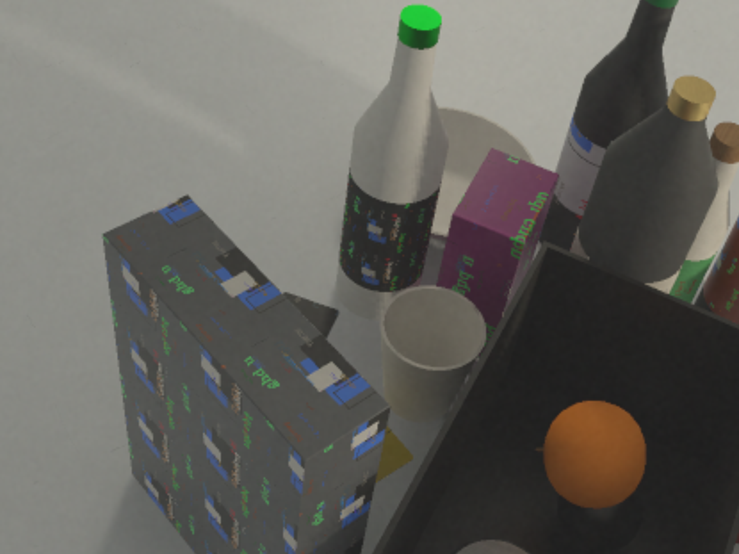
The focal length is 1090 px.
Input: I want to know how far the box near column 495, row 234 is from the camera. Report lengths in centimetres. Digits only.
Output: 85.3
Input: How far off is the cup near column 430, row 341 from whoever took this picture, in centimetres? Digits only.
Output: 93.0
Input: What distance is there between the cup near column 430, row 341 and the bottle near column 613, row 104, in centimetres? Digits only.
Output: 25.3
